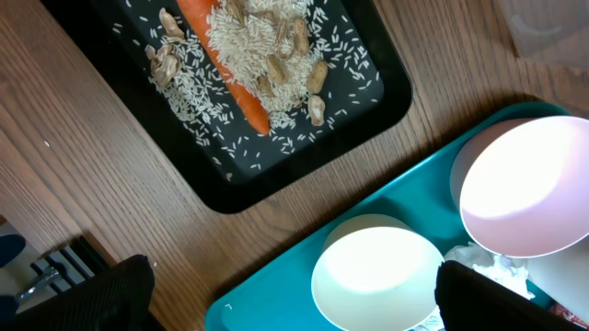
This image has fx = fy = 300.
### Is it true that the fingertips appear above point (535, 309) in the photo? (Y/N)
Y.

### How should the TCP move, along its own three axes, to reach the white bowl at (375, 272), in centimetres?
Right 8.3 centimetres, then down 16.2 centimetres, then forward 15.8 centimetres.

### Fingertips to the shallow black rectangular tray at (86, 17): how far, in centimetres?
Around 26.1 centimetres.

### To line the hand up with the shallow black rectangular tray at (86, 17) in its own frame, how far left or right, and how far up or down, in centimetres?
Left 16.4 centimetres, then up 7.5 centimetres.

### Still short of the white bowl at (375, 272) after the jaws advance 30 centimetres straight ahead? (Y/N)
N.

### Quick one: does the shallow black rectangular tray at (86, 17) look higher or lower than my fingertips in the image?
Higher.

